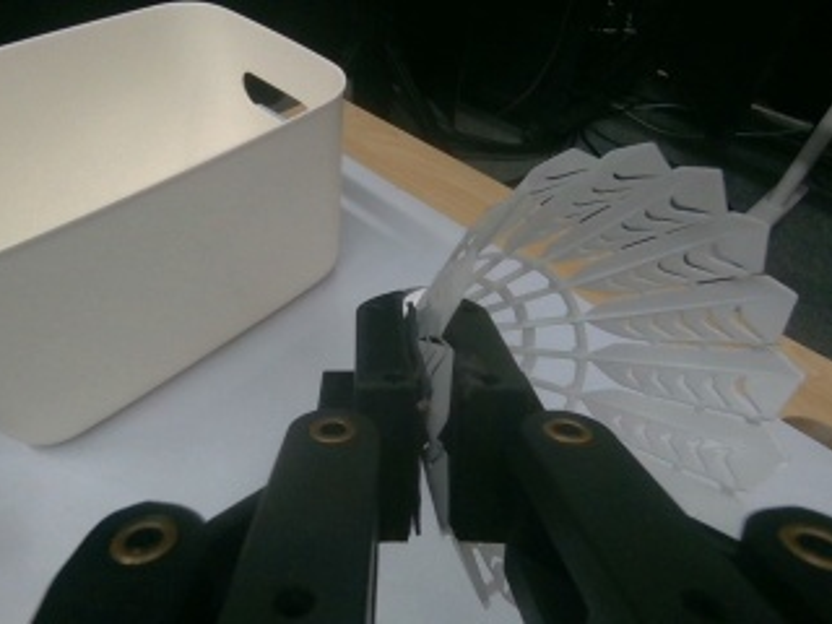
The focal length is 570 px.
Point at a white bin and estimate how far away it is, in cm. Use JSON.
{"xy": [22, 201], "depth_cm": 39.5}
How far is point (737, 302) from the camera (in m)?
0.136
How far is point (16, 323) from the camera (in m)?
0.248
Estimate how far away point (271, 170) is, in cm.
30.1
